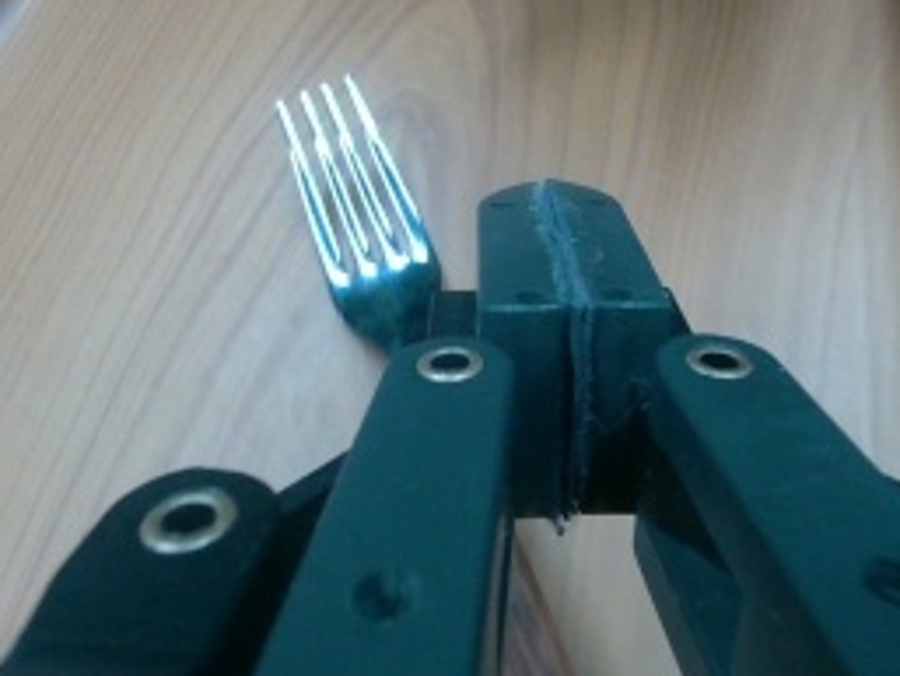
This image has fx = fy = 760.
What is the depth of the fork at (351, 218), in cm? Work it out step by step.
True size ≈ 2.3 cm
Edges: (312, 233), (411, 197)
Apparent size = √((411 - 312)² + (233 - 197)²) = 105 px
Depth = focal length · true size / apparent size = 760 · 2.3 / 105 = 16.6 cm
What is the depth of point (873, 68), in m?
0.180
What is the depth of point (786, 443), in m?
0.066
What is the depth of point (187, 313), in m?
0.168
